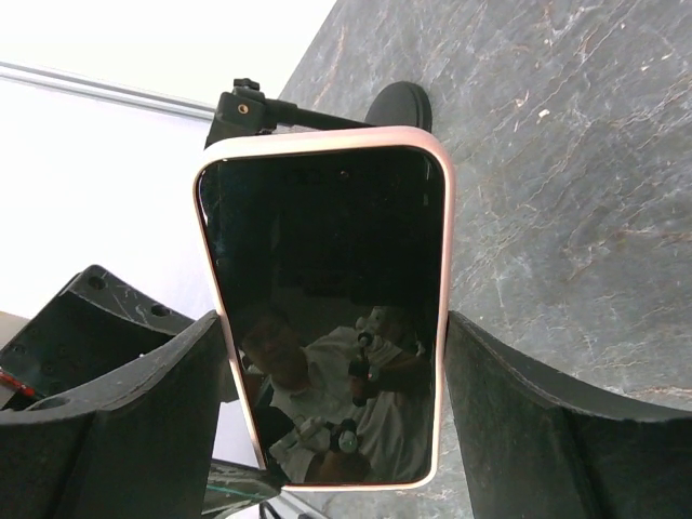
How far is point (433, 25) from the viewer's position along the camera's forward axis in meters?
0.41

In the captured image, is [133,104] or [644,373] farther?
[133,104]

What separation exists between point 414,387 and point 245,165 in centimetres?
9.3

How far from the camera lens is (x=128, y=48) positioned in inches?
28.53

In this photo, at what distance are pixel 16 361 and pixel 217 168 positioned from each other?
0.463ft

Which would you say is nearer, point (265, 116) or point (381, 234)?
point (381, 234)

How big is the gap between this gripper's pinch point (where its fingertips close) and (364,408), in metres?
0.04

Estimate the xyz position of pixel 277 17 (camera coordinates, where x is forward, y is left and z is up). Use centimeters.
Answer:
(67.6, 10.7, 39.1)

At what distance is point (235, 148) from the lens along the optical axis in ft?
0.37

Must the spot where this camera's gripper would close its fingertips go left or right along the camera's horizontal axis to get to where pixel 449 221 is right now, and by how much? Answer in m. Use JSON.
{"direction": "right", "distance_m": 0.032}

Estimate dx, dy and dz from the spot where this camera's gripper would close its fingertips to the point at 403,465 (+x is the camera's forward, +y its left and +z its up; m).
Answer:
(0.016, -0.025, -0.060)

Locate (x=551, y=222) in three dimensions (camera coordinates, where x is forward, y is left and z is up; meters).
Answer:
(0.282, -0.140, 0.026)

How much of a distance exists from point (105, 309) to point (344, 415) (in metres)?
0.13

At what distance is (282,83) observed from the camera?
32.75 inches

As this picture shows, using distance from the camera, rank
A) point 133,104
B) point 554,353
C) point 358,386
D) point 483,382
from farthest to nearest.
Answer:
point 133,104, point 554,353, point 358,386, point 483,382

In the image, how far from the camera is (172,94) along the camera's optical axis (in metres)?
0.85

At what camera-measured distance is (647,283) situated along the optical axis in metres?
0.23

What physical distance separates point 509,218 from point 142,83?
30.89 inches

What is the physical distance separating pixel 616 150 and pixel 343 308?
0.695 feet

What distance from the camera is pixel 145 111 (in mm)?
841

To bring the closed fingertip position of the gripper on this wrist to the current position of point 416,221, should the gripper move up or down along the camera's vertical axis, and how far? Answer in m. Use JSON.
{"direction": "up", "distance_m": 0.032}

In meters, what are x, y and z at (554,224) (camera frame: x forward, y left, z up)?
(0.280, -0.140, 0.024)

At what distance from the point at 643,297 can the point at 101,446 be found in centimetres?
26.0

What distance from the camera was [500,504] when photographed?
0.10 metres

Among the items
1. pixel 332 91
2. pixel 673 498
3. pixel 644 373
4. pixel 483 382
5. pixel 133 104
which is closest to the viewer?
pixel 673 498

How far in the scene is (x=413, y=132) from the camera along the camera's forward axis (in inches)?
4.37

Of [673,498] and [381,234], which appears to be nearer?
[673,498]
